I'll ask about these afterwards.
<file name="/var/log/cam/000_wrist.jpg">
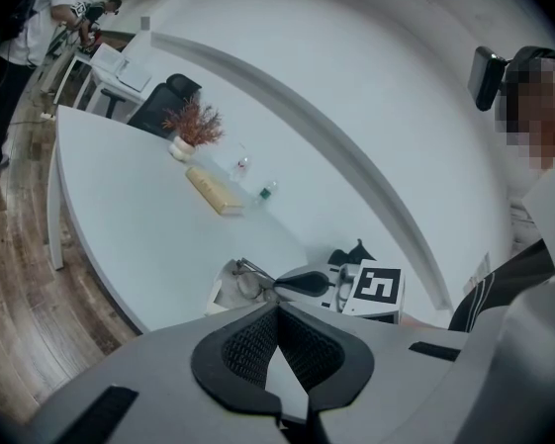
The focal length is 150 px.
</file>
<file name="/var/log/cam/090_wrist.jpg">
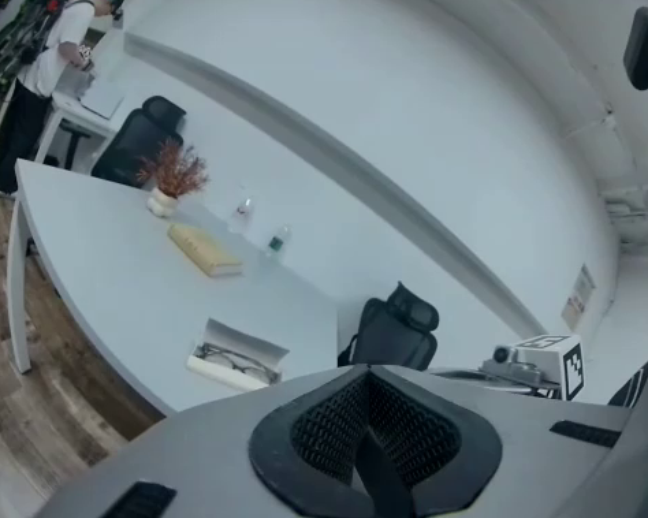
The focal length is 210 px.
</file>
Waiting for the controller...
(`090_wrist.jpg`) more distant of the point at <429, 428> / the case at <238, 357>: The case at <238, 357>
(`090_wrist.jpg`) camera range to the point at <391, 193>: 1139 millimeters
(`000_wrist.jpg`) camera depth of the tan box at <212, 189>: 469 millimeters
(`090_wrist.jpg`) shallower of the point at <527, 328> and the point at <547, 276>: The point at <547, 276>
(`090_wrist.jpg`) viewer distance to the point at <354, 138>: 993 millimeters
